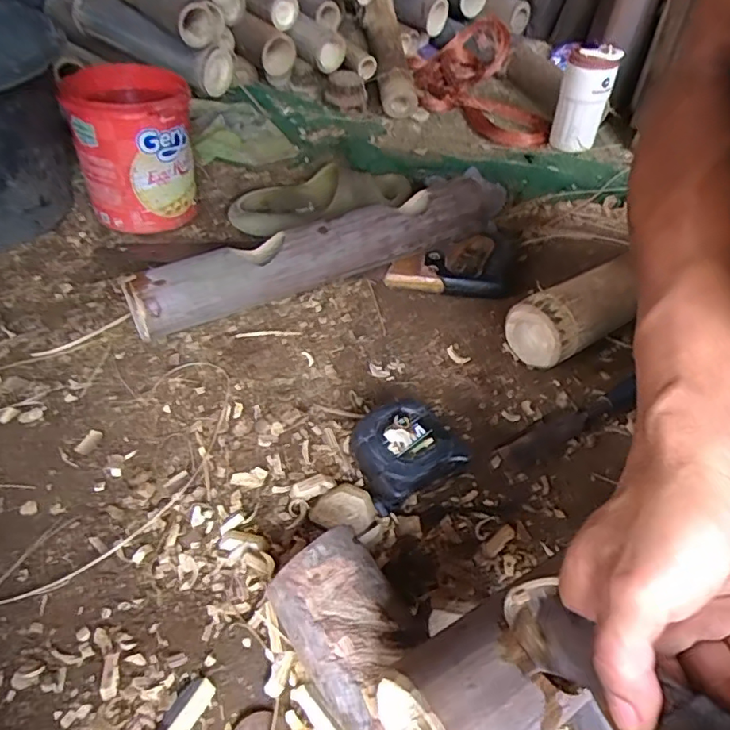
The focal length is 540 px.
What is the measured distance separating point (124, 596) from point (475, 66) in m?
1.245

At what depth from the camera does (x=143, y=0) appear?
0.806m

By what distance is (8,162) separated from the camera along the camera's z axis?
0.559 meters

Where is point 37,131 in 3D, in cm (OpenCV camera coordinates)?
(-35.3, -25.2, 58.2)

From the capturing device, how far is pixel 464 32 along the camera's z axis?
1234 millimetres

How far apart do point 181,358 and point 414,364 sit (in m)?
0.239

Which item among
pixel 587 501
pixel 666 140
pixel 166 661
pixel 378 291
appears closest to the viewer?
pixel 666 140

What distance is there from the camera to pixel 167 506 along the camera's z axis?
442mm

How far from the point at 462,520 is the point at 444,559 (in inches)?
1.44

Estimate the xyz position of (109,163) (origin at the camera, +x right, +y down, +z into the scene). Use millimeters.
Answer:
(-287, -227, 609)

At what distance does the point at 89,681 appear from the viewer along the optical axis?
13.89 inches

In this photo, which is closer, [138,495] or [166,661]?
[166,661]

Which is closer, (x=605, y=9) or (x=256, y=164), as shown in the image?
(x=256, y=164)

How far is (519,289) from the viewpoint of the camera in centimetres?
65.9

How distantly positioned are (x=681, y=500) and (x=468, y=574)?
0.784 ft

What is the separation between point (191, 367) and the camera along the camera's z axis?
0.539m

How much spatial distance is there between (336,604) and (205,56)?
82.7 centimetres

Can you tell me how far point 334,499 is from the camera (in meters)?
0.445

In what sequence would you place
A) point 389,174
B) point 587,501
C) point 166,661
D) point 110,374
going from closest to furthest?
1. point 166,661
2. point 587,501
3. point 110,374
4. point 389,174

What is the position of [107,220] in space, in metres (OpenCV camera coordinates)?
(-0.316, -0.178, 0.664)

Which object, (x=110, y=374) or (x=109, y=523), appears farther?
(x=110, y=374)

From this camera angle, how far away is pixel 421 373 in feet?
1.856

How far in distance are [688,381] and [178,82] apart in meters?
0.649
